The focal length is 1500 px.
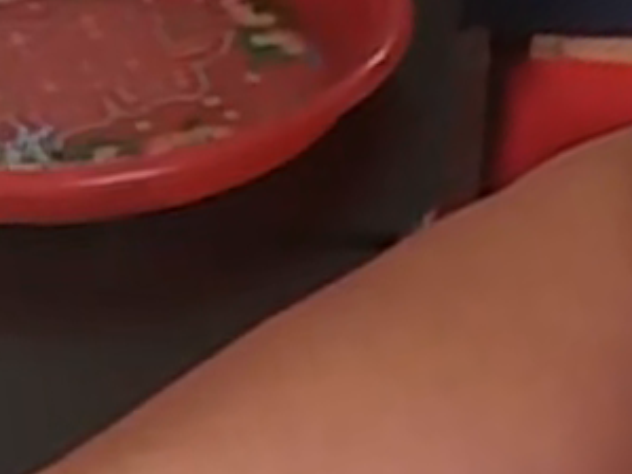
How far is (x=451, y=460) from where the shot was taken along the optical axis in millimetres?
301

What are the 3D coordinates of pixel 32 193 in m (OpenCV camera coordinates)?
(-0.085, -0.013, 0.447)

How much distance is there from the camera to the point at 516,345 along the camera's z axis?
323 mm

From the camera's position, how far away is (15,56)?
0.567 m

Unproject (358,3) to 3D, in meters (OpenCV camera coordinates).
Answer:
(0.015, -0.086, 0.562)

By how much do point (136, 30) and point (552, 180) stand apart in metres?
0.254

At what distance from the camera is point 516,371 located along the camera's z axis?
31.5 centimetres

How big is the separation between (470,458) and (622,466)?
4.4 cm

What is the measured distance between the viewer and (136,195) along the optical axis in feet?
1.519

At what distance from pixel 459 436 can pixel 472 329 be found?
0.104 feet

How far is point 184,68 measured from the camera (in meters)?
0.554

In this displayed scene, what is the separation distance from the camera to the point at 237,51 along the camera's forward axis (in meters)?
0.563

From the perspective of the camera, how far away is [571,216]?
358 mm

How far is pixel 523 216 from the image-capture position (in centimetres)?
36.3

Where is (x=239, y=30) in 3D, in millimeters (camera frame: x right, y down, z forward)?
(-29, -79, 574)

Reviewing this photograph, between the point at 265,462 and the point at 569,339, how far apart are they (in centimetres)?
7.6
